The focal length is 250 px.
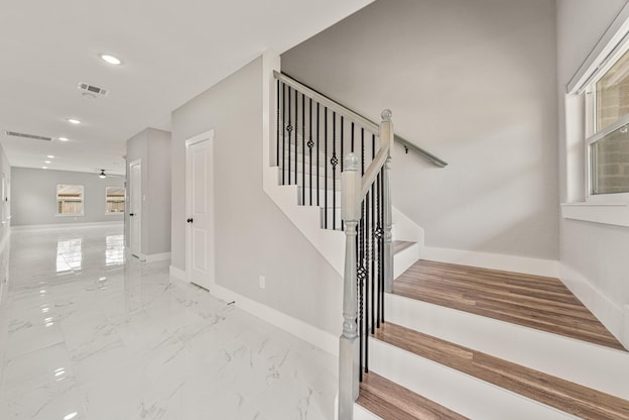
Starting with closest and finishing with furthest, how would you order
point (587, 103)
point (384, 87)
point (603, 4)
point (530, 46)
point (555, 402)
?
point (555, 402) < point (603, 4) < point (587, 103) < point (530, 46) < point (384, 87)

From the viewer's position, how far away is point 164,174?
18.0 feet

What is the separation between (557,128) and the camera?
85.7 inches

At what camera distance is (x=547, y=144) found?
2238 millimetres

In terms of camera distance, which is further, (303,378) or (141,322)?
(141,322)

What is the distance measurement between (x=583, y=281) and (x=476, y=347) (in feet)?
3.12

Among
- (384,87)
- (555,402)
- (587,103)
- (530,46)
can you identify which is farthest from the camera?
(384,87)

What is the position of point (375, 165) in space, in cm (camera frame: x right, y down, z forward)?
(38, -28, 157)

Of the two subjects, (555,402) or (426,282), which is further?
(426,282)

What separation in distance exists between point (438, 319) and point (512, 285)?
0.92 m

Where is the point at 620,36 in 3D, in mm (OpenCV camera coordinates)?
(1636, -924, 1359)

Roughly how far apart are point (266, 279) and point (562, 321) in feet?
7.46

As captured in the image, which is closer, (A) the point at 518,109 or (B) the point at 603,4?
(B) the point at 603,4

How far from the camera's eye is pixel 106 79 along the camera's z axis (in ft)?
10.3

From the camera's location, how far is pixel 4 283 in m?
3.84

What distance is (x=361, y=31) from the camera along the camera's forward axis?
10.7ft

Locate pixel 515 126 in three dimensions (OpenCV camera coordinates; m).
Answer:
(1.87, -0.77, 2.36)

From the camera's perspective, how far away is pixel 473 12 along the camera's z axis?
252cm

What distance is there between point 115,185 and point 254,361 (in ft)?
51.0

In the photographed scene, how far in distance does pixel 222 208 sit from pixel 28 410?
7.05ft

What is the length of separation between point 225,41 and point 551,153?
3.15 metres

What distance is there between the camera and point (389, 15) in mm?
3012

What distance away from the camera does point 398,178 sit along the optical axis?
300 centimetres
